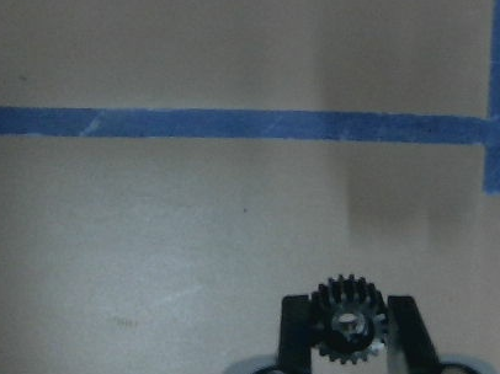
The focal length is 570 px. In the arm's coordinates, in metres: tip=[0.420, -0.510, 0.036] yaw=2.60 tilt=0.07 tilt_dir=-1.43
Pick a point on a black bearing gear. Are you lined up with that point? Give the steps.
Black bearing gear: at (345, 321)
Going straight down, the gripper lands at: (347, 332)
Offset right in the image ≈ 0.000 m
Offset up in the image ≈ 0.004 m
Image right, in the arm's axes = (cos(yaw), sin(yaw)) = (cos(2.60), sin(2.60)) = (-0.857, 0.516)
Image up, in the arm's axes = (-sin(yaw), cos(yaw)) = (-0.516, -0.857)
Move = offset right × image right + offset up × image up = 0.000 × (-0.857, 0.516) + 0.004 × (-0.516, -0.857) = (-0.002, -0.003) m
Goal = tip + move = (0.420, -0.510) + (-0.002, -0.003) = (0.418, -0.513) m
Length of the move = √((-0.002)² + (-0.003)²) = 0.004 m
Lined up (within 0.02 m)? 0.004 < 0.02, so yes
